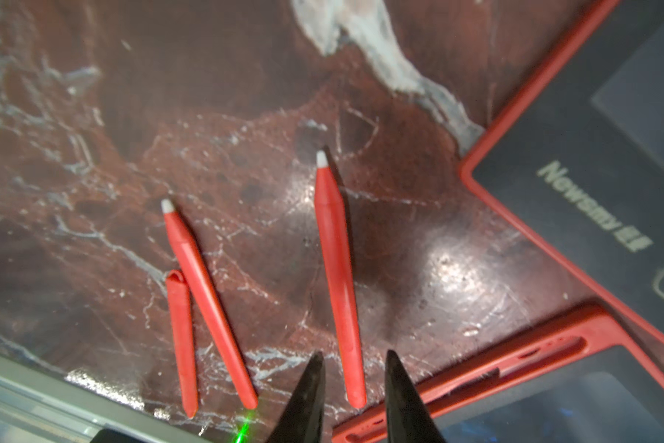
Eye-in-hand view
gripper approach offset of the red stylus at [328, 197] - 0.6 cm
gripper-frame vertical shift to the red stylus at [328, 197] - up 6.1 cm
